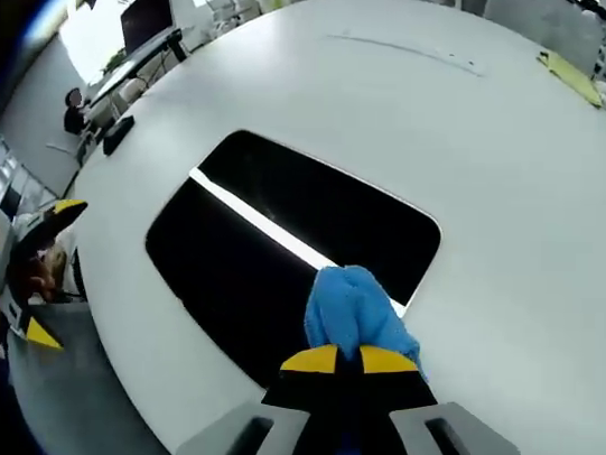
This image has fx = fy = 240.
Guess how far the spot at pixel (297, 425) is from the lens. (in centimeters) The spot at pixel (297, 425) sits about 4.9 centimeters away.
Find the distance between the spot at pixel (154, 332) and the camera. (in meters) Approximately 0.166 meters.
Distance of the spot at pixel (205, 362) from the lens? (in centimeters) Maybe 14.5 centimeters.
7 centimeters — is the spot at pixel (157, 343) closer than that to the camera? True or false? false
